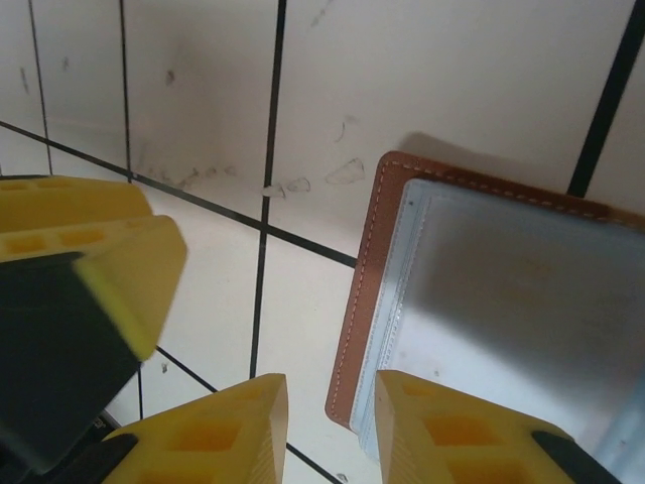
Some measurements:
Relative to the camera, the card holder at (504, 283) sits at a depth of 10.0 cm.
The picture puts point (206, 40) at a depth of 15.7 cm.
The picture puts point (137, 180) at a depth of 20.9 cm.
